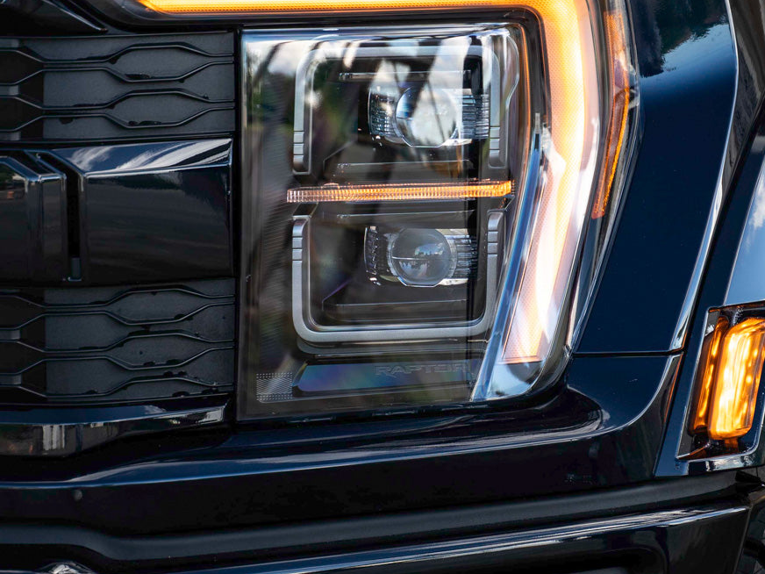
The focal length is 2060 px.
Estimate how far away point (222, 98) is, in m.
1.740
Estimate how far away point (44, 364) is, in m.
1.760
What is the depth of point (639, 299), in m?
1.784
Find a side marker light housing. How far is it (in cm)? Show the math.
Location: (730, 376)
Edges: (714, 440), (746, 313)
Size in the image = √((746 − 714)² + (440 − 313)²) = 131 px
True size ≈ 11.5 cm
Depth = focal length × true size / size in the image = 2060 × 11.5 / 131 = 180.8 cm
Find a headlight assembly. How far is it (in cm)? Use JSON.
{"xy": [418, 175], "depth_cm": 176.5}
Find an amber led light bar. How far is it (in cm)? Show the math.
Location: (399, 192)
Edges: (286, 194), (512, 187)
Size in the image = √((512 − 286)² + (194 − 187)²) = 226 px
True size ≈ 19.4 cm
Depth = focal length × true size / size in the image = 2060 × 19.4 / 226 = 176.8 cm
